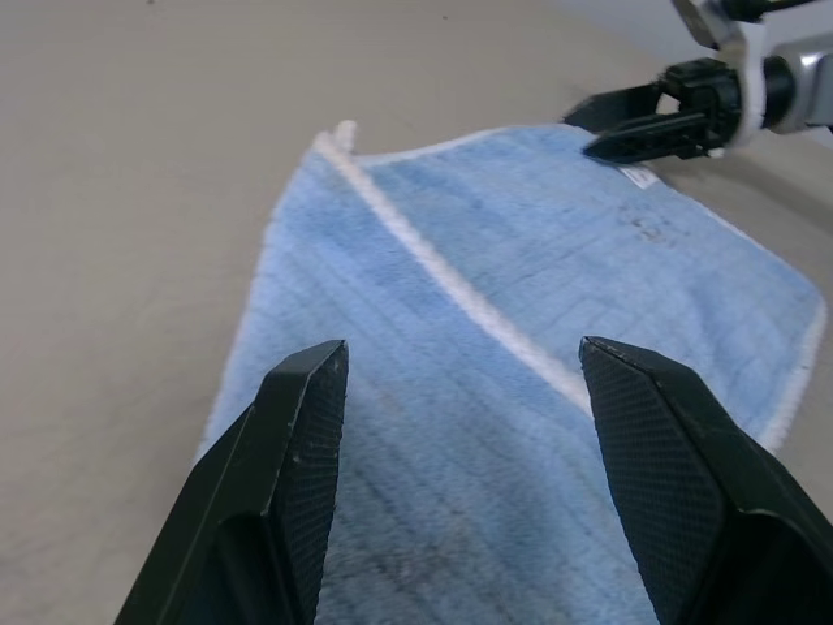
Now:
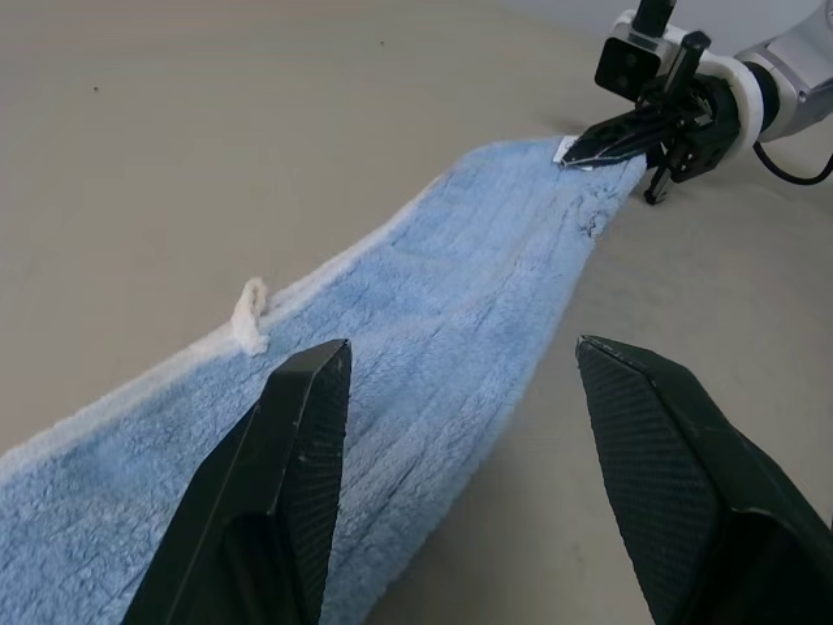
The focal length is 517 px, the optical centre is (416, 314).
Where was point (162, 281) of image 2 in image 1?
[205, 202]
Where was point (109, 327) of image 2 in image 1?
[146, 238]
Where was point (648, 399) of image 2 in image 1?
on the gripper
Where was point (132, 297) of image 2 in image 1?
[172, 212]
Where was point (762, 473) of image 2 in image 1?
on the gripper
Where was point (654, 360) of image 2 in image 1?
on the gripper
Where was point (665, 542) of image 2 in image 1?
on the gripper
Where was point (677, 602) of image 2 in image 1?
on the gripper
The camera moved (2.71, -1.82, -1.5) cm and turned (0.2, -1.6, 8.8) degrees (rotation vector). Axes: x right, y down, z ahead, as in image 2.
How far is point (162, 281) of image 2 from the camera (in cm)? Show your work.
Same point in image 1: (205, 202)
Lens distortion: small
Corrected for the turn = (205, 202) rotated by (-0.2, 1.6, -8.8) degrees = (207, 237)
Disparity in x = 207 - 162 = 45 px
Pixels from centre = 207 - 416 = -209 px
Depth = (focal length * move right - pixels from centre * move ahead) / disparity = (517 * 2.71 - (-209) * (-1.5)) / 45 = (1401.07 - 313.5) / 45 = 1087.57 / 45 = 24.2 cm
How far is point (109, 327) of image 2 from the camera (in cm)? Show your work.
Same point in image 1: (146, 238)
Lens distortion: small
Corrected for the turn = (146, 238) rotated by (-0.2, 1.6, -8.8) degrees = (156, 281)
Disparity in x = 156 - 109 = 47 px
Pixels from centre = 156 - 416 = -260 px
Depth = (focal length * move right - pixels from centre * move ahead) / disparity = (517 * 2.71 - (-260) * (-1.5)) / 47 = (1401.07 - 390) / 47 = 1011.07 / 47 = 21.5 cm
